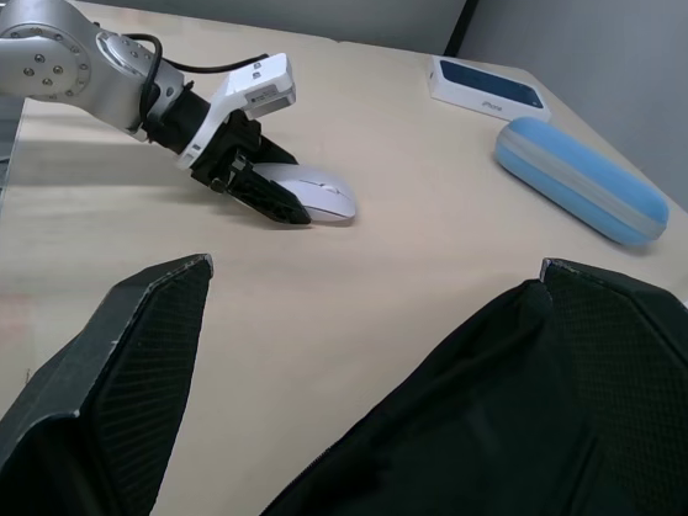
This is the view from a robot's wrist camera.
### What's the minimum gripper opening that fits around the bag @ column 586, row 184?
71 mm

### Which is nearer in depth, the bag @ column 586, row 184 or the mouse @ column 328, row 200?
the mouse

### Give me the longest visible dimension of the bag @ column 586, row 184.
195 mm

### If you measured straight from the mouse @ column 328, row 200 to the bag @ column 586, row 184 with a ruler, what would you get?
295 mm

